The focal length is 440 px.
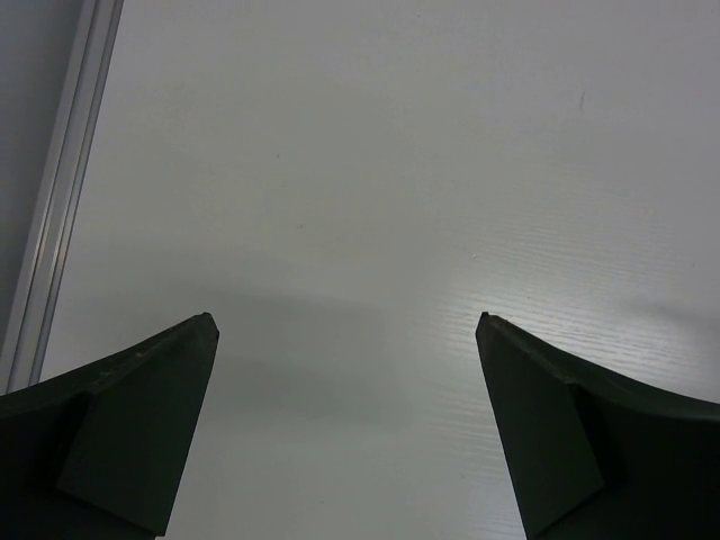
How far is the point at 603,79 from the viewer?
0.304 meters

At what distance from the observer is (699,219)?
29.2 cm

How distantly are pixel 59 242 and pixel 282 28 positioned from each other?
0.728 feet

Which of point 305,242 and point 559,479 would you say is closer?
point 559,479

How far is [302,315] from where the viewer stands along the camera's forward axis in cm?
29.4

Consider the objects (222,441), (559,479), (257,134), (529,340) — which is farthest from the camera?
(257,134)

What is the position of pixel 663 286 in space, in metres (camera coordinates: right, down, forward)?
(0.197, 0.010, 0.288)

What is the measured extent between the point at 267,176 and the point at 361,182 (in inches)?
2.59

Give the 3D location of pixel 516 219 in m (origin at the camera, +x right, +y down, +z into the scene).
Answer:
(0.103, -0.034, 0.296)

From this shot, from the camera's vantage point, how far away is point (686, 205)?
0.961 feet

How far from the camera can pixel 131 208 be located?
306mm

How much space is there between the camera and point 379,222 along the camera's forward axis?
0.299 meters

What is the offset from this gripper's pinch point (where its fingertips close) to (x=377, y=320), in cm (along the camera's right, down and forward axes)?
(1.5, 1.4, 14.3)

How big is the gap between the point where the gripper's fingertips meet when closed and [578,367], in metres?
0.076

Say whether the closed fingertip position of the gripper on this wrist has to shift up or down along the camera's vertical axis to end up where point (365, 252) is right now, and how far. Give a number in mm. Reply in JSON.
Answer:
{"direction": "up", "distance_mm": 31}

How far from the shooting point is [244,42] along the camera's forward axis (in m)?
0.317

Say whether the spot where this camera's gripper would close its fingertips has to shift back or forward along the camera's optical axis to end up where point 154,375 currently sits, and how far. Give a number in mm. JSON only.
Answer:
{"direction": "back", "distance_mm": 40}

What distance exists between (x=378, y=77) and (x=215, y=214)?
0.149 m

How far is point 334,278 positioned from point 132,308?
140 millimetres

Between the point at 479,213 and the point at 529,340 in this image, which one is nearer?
the point at 529,340

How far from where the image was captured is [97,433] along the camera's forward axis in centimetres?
8.6

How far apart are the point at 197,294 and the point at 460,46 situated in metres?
0.252

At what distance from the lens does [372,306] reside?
0.293 metres

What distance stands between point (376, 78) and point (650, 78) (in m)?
0.191

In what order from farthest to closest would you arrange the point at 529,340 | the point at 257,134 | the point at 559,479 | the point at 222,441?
1. the point at 257,134
2. the point at 222,441
3. the point at 529,340
4. the point at 559,479

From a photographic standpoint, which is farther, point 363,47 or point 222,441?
point 363,47

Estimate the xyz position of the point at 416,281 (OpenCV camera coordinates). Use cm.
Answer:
(3.5, 0.7, 29.4)
